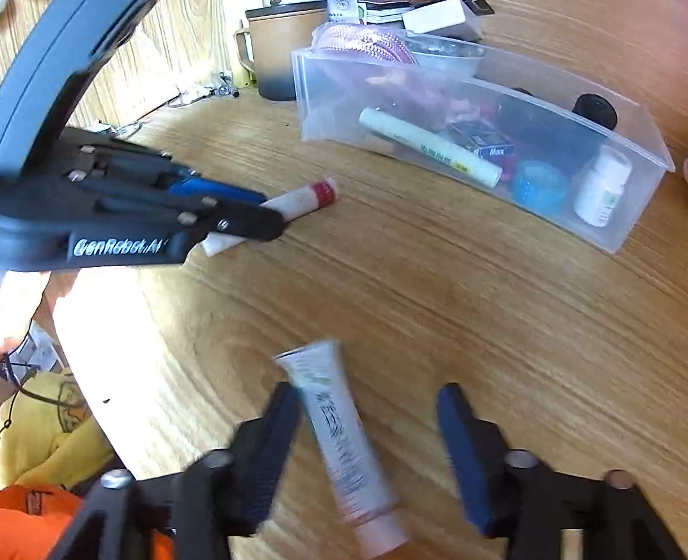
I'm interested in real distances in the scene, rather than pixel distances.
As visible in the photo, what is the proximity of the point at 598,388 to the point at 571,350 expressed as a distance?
22mm

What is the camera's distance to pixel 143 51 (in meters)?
0.344

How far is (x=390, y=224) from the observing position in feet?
0.629

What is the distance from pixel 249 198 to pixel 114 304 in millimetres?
98

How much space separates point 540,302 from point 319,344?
0.106 m

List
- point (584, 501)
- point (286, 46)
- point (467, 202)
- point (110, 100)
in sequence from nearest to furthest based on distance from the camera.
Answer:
point (584, 501) → point (467, 202) → point (286, 46) → point (110, 100)

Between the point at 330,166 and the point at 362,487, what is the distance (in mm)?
207

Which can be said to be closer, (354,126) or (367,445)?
(367,445)

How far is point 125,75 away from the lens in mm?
345

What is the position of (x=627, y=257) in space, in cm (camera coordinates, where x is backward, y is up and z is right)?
(-16.8, 1.8, 17.9)

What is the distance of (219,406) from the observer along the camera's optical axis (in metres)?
0.125

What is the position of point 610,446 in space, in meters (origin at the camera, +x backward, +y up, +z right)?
(-0.098, -0.065, 0.107)

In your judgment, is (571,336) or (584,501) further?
(571,336)

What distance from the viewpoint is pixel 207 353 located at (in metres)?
0.142

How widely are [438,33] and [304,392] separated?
15.26 inches

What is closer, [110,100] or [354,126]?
[354,126]

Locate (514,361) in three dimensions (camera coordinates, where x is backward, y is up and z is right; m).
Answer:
(-0.130, -0.033, 0.071)

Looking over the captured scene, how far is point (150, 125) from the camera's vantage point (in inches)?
14.32

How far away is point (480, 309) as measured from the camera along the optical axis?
0.149 meters

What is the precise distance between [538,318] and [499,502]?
0.107 metres

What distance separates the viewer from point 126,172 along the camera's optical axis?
0.150 m

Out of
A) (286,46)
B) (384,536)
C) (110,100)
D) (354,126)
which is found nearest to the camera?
(384,536)

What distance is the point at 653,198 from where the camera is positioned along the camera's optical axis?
0.217m
